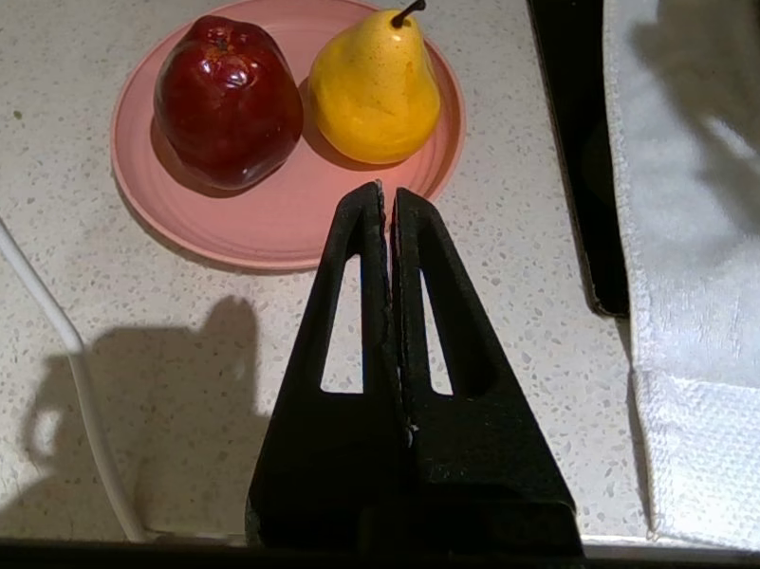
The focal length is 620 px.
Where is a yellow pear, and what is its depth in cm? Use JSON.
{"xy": [375, 93], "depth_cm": 31.5}
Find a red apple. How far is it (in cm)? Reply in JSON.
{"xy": [227, 98], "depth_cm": 28.2}
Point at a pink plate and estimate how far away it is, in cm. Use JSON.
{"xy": [256, 229], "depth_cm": 33.2}
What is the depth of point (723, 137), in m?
0.34
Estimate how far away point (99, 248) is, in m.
0.33
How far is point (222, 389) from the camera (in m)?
0.29
